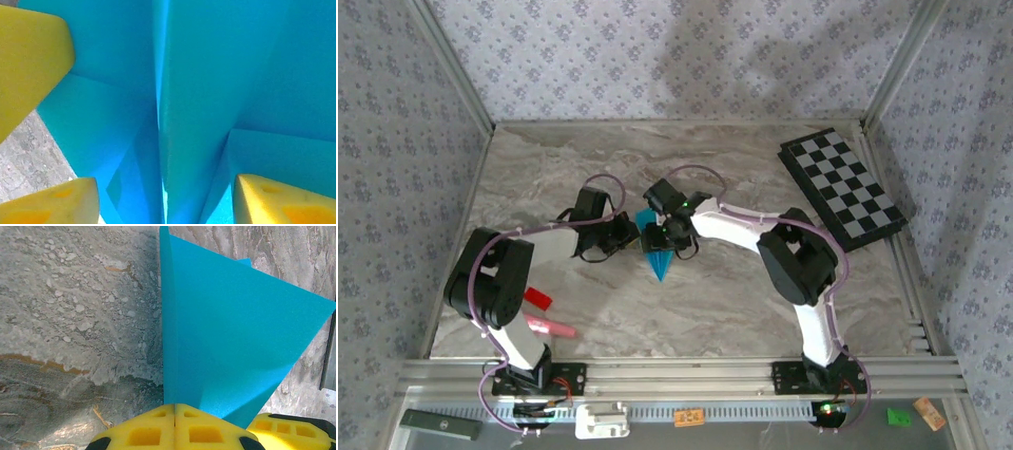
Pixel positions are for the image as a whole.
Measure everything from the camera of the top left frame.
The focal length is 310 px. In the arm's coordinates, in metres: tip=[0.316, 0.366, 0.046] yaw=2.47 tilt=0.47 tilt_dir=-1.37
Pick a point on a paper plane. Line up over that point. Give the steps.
Paper plane: at (240, 27)
Spot straight below the gripper: (166, 190)
Gap right in the image ≈ 0.021 m
Gap up in the image ≈ 0.049 m
Image right, in the arm's axes = (cos(yaw), sin(yaw)) = (cos(2.47), sin(2.47)) = (-0.783, 0.622)
Image up, in the arm's axes = (-sin(yaw), cos(yaw)) = (-0.622, -0.783)
Move = gap right * image right + gap up * image up = 0.021 * (-0.783, 0.622) + 0.049 * (-0.622, -0.783) = (-0.047, -0.025) m
Target = tip + move = (0.316, 0.366) + (-0.047, -0.025) = (0.269, 0.341) m
Length of the move = sqrt((-0.047)^2 + (-0.025)^2) = 0.053 m
Lined up before the move (within 0.02 m)? 0.053 >= 0.02, so no
